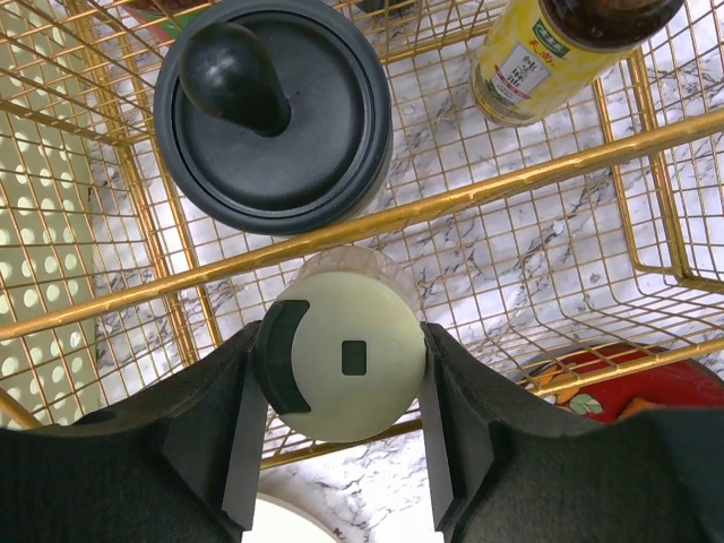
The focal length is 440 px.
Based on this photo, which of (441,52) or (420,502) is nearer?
(441,52)

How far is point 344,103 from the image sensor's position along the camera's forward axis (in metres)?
0.112

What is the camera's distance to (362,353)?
114 millimetres

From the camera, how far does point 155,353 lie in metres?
0.275

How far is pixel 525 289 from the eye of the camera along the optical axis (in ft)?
0.856

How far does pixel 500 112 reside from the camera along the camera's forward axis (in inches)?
7.47

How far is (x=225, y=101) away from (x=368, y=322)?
0.061m

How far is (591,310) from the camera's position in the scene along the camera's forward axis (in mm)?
260

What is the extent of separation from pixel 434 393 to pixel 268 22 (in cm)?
10.0

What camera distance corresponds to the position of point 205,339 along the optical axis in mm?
272

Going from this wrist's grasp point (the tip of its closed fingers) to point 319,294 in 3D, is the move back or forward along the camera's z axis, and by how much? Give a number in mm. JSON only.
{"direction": "back", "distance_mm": 36}

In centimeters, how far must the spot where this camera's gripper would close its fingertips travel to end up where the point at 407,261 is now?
12.0

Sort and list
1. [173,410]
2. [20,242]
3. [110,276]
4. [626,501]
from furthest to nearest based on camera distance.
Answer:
[110,276] → [20,242] → [173,410] → [626,501]

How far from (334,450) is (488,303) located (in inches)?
5.71

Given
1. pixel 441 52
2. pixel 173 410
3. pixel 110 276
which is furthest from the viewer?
pixel 110 276

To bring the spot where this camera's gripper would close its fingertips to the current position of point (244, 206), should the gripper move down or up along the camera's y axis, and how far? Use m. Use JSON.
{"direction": "up", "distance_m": 0.037}

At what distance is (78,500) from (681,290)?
0.302 meters

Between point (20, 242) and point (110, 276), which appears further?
point (110, 276)

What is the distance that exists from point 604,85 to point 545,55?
147 mm

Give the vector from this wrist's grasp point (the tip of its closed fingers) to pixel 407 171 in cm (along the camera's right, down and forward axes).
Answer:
(3.1, -7.9, 10.5)

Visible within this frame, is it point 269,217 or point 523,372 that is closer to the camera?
point 269,217

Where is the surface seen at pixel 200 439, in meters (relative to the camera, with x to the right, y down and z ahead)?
(-0.030, 0.029, 0.079)

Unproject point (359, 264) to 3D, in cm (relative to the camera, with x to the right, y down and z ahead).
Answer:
(-0.2, -0.4, 12.6)

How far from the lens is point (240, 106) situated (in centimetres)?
8.4

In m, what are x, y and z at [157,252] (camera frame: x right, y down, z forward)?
(-0.106, -0.012, 0.226)

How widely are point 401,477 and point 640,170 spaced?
232 mm

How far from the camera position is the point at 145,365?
27.6 cm
